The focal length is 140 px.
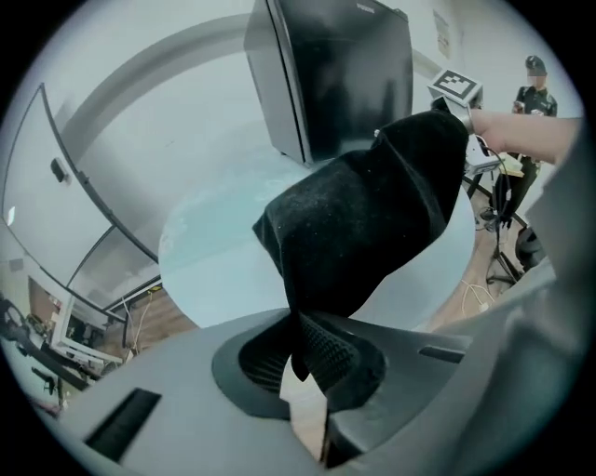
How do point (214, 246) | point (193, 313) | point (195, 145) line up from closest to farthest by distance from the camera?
point (193, 313)
point (214, 246)
point (195, 145)

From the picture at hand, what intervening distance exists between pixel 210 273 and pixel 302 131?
346mm

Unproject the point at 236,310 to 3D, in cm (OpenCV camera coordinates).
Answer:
(-8.6, 10.0, 17.1)

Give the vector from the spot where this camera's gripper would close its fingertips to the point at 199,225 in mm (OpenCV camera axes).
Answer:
(-253, -86, 194)

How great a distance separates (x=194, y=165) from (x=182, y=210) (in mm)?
462

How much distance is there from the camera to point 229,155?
2.246 feet

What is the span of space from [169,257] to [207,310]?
0.188m

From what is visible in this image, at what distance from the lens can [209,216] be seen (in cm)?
32.0

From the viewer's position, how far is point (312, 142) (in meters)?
0.283

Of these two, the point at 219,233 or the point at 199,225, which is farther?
the point at 199,225

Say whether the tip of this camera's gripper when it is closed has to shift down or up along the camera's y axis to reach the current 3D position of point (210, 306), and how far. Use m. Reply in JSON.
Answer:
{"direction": "down", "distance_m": 0.049}

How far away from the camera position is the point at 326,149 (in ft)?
0.988

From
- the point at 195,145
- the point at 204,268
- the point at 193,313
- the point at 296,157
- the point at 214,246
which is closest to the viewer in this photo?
the point at 193,313

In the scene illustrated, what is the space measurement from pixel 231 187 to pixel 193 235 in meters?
0.198

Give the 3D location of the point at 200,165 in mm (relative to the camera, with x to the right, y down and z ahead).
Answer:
(-564, -423, 655)

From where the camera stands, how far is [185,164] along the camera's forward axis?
614 mm

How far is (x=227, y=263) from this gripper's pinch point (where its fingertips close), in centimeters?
17.3

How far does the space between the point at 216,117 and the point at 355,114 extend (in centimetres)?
71.1

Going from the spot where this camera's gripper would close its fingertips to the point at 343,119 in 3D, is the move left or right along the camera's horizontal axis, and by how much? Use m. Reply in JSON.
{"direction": "right", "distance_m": 0.093}

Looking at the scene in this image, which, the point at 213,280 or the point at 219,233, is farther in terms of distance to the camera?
the point at 219,233

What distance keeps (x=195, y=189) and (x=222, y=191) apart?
232mm

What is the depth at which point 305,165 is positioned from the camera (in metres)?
0.346

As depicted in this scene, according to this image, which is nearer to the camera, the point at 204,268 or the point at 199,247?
the point at 204,268

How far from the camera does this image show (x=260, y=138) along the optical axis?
0.683 m

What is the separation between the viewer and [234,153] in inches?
27.06

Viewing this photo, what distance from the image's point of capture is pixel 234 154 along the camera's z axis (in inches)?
27.23

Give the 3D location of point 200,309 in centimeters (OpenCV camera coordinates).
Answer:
(-15.2, 10.9, 17.7)
